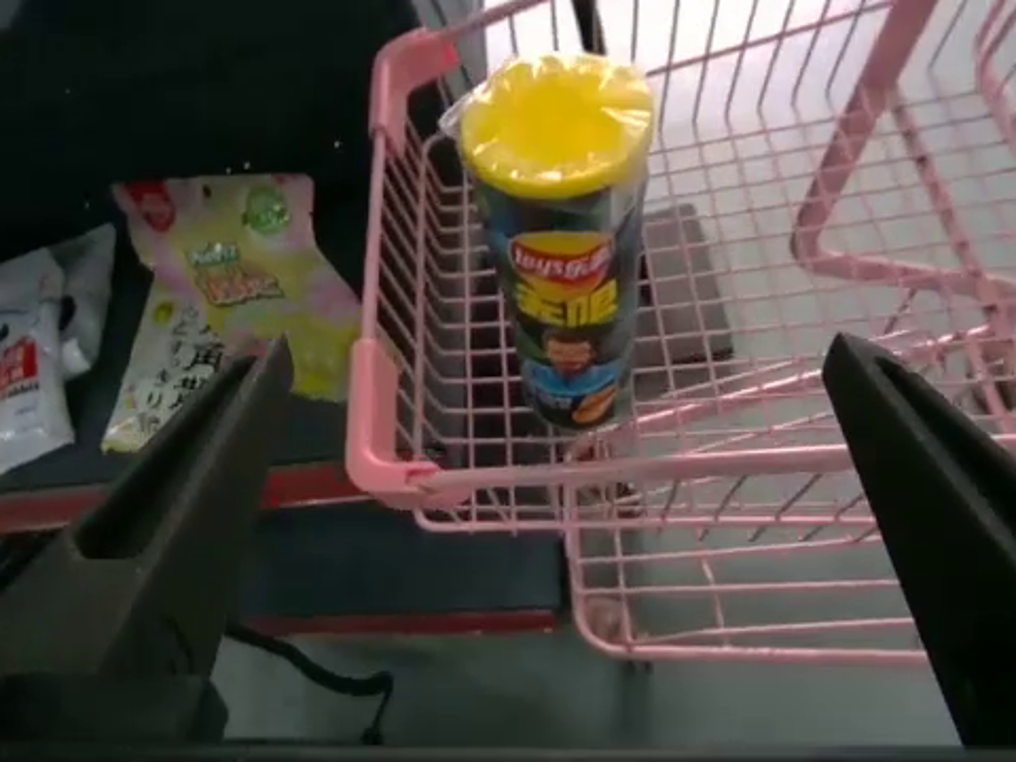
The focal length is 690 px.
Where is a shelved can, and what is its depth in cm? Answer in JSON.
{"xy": [557, 115], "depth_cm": 23.9}
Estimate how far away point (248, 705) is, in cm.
108.0
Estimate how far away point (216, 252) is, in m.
0.480
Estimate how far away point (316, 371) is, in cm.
55.2
